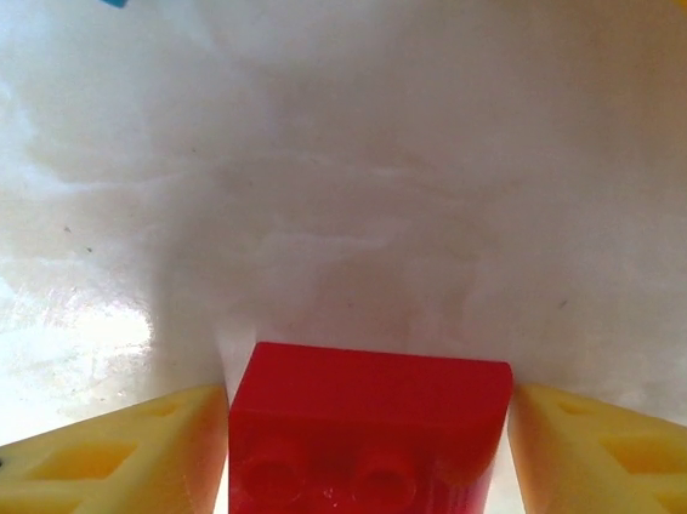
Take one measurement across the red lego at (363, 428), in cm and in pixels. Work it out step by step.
Actual span ≈ 4.4 cm
Opposite edges: (230, 428), (501, 428)
Span in the image = 501 − 230 = 271 px
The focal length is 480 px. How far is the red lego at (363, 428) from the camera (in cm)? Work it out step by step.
Depth = focal length × actual span ÷ span in the image = 480 × 4.4 ÷ 271 = 7.8 cm
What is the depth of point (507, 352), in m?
0.089
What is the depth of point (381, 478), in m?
0.070
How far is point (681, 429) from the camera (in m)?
0.071
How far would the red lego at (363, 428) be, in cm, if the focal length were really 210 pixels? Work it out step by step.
Depth = focal length × actual span ÷ span in the image = 210 × 4.4 ÷ 271 = 3.4 cm
